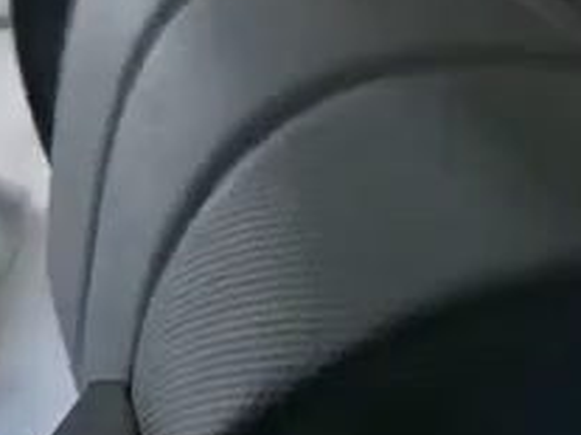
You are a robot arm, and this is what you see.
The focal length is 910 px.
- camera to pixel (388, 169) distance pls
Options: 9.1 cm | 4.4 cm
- 9.1 cm
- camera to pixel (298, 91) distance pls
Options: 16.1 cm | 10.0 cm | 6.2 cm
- 10.0 cm
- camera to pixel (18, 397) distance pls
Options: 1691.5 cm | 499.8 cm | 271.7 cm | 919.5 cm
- 271.7 cm
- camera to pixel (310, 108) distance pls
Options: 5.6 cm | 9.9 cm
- 9.9 cm
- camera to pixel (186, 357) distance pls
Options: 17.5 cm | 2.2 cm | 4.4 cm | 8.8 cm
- 8.8 cm
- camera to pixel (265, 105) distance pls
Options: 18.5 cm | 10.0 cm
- 10.0 cm
